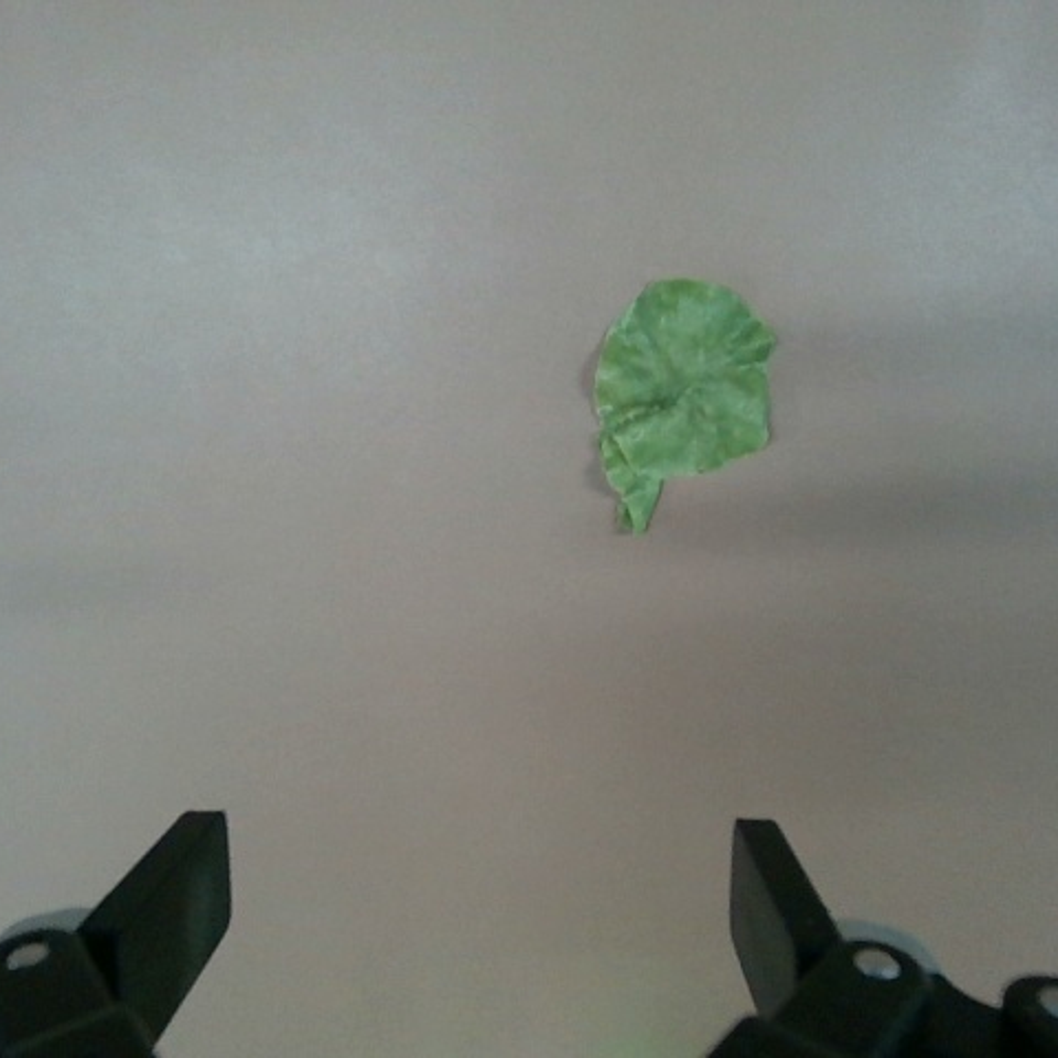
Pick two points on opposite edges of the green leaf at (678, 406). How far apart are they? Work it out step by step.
Physical span ≈ 9.8 cm
Edges: (596, 401), (765, 413)
Span in pixels = √((765 - 596)² + (413 - 401)²) = 169 px
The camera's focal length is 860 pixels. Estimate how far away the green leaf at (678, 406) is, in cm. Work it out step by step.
Distance from the camera = focal length × physical span / span in pixels = 860 × 9.8 / 169 = 49.9 cm
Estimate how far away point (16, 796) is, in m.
0.583
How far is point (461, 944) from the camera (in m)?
0.595
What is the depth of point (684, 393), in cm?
49.3
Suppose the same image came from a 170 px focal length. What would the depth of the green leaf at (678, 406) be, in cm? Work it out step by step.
Distance from the camera = focal length × physical span / span in pixels = 170 × 9.8 / 169 = 9.9 cm
